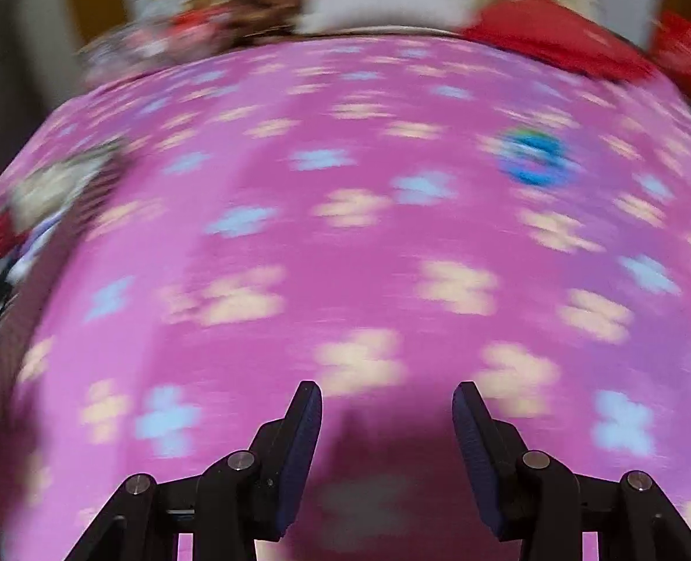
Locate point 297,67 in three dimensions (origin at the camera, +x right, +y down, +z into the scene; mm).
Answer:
(-81, -329, 481)

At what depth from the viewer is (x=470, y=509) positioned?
128 mm

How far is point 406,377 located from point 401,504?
0.064 m

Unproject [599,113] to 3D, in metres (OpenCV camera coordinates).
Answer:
(0.324, -0.227, 0.345)

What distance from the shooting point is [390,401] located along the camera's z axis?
0.166 metres

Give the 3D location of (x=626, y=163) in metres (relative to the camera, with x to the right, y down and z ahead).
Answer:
(0.287, -0.130, 0.275)

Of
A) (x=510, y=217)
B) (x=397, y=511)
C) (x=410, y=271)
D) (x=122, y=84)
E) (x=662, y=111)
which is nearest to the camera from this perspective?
(x=397, y=511)

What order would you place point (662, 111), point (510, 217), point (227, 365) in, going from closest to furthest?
point (227, 365)
point (510, 217)
point (662, 111)

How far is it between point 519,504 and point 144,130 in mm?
551

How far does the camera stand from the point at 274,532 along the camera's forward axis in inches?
2.42

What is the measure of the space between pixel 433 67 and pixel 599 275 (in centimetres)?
38.6

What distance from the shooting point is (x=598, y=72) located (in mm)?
424

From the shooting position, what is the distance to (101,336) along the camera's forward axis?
21.0cm

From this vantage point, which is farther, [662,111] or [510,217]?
[662,111]

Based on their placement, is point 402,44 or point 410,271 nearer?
point 410,271

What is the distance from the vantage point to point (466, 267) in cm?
21.1

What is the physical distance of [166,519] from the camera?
62 mm

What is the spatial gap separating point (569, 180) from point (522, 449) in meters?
0.268

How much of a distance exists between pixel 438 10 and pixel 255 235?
2.583 feet

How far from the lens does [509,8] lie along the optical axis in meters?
0.540

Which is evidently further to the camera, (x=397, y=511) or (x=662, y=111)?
(x=662, y=111)

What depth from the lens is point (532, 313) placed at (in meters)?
0.186

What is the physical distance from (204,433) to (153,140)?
38.1 cm
